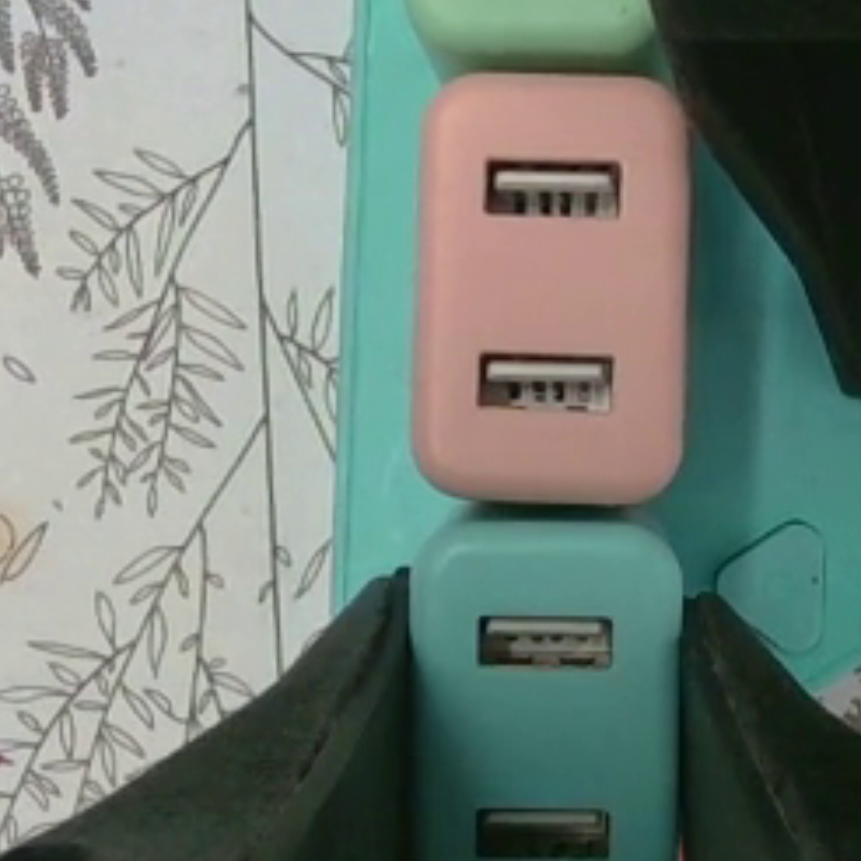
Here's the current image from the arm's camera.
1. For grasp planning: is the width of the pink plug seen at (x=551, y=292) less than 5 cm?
yep
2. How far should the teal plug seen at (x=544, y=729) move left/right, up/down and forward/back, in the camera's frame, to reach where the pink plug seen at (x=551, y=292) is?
right by 0.1 cm; up by 4.0 cm; back by 0.1 cm
